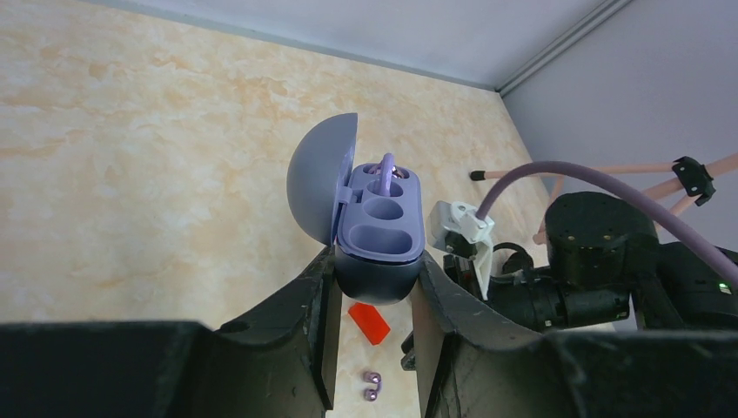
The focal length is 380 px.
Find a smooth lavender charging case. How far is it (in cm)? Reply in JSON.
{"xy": [359, 219], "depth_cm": 11.7}
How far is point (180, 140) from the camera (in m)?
0.399
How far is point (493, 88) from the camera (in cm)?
98.4
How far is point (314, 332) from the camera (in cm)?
7.2
